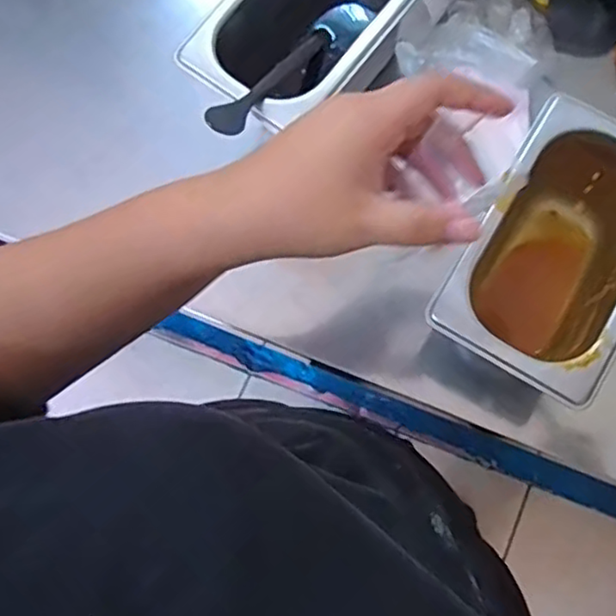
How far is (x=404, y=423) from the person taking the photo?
1.152 meters

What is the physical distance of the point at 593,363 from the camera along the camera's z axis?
366 mm

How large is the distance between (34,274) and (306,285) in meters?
0.488

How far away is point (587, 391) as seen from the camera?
0.366 meters

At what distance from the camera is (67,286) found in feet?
1.036

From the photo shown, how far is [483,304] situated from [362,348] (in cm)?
32.8

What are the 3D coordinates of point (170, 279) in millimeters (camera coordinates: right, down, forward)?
(-61, -14, 307)

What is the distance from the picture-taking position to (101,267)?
310mm

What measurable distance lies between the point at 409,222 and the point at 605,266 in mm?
252

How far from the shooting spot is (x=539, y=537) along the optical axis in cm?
116.5

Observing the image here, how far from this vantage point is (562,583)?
1.184 m

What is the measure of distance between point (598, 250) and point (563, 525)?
33.79 inches

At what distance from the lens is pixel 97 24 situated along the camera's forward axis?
0.643 metres

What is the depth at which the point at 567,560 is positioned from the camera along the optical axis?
1.139 meters

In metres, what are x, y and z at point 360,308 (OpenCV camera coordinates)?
(0.066, -0.001, 0.762)

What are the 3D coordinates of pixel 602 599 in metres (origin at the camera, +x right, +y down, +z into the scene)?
(0.558, 0.546, 1.180)
